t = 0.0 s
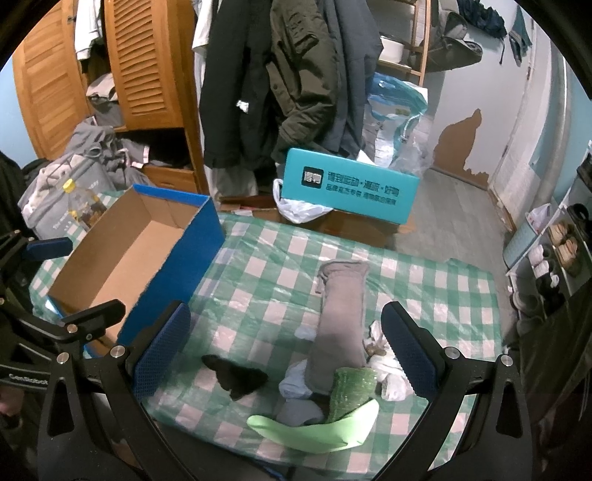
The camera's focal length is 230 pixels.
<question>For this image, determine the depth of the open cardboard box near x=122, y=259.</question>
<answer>Maybe 40.8 centimetres.</answer>
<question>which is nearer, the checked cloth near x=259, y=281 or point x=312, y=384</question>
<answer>The closer one is point x=312, y=384.</answer>
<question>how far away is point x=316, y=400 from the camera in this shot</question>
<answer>Roughly 23.8 centimetres.</answer>
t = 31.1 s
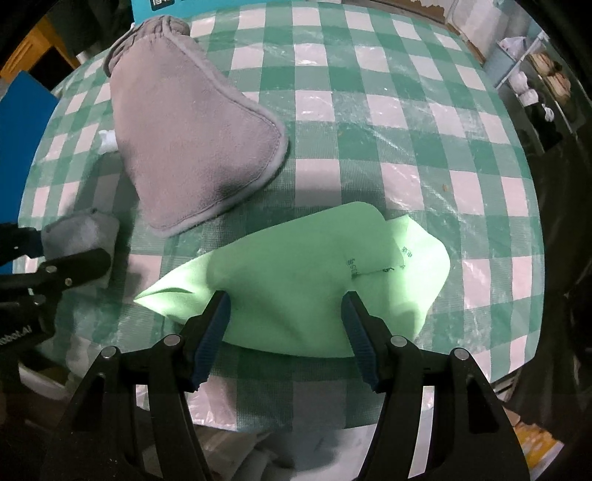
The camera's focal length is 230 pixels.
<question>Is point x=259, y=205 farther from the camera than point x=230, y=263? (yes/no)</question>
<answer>yes</answer>
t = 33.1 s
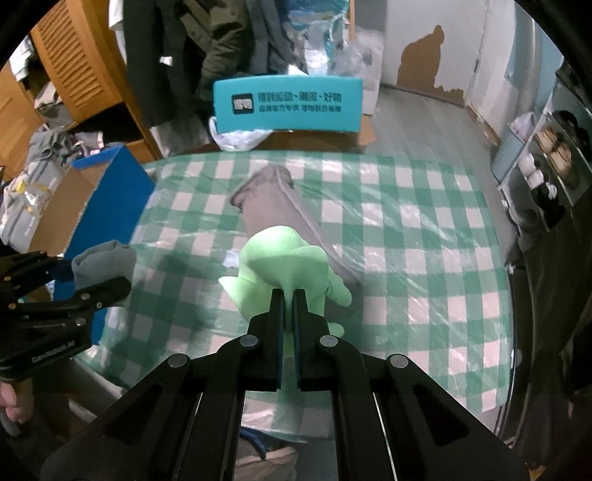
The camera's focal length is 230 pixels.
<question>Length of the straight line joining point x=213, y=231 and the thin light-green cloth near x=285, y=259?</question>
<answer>Looks like 22.2 centimetres.</answer>
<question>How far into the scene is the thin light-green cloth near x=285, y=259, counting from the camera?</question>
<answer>12.7 centimetres or so.</answer>
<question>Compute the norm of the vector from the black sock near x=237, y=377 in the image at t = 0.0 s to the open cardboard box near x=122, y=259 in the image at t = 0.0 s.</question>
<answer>The distance is about 36.3 centimetres.</answer>
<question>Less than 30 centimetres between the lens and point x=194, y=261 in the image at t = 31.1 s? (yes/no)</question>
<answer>yes</answer>
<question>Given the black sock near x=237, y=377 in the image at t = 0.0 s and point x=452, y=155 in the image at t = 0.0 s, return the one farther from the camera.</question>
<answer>It would be point x=452, y=155 in the image at t = 0.0 s.</answer>
